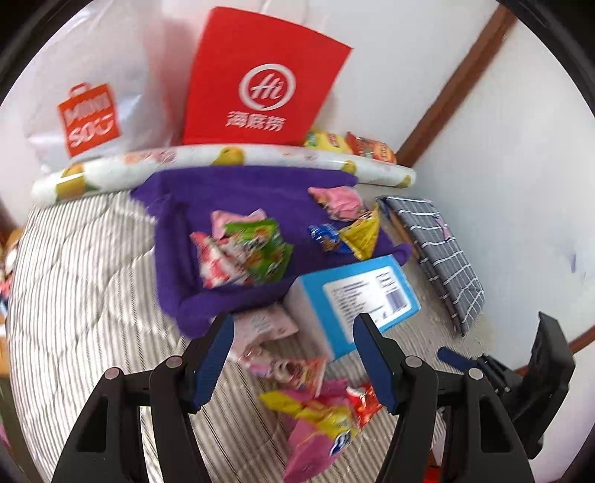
Q1. Give me the direct distance from the surface at (120,170) to the surface at (258,369). I need it in millimeters. Return JSON.
A1. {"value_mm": 299}

Q2. How much is the distance from the surface at (212,374) to the surface at (407,164)? I need it in millimeters. Return JSON.
A2. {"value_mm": 847}

Q3. The surface at (304,167) and the surface at (237,292): which one is nearer to the camera? Return JSON.
A3. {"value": "surface at (237,292)"}

Q4. Which of the surface at (258,369) and the surface at (407,164) is the camera farther from? Return JSON.
A4. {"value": "surface at (407,164)"}

